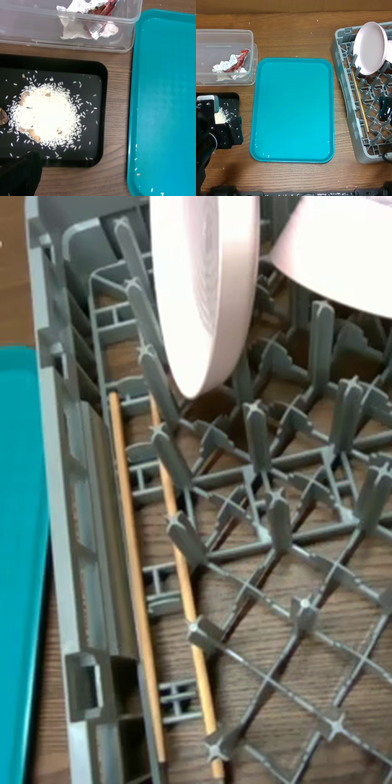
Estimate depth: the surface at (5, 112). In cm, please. about 33.3 centimetres
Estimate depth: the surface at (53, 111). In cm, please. about 34.4 centimetres
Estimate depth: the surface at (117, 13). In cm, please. about 39.4 centimetres
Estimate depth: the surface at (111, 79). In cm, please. about 36.6 centimetres
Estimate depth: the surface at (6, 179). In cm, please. about 7.5 centimetres
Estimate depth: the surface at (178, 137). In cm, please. about 32.6 centimetres
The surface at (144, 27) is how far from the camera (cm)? about 39.4 centimetres
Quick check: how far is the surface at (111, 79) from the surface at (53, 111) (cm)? about 12.9 centimetres
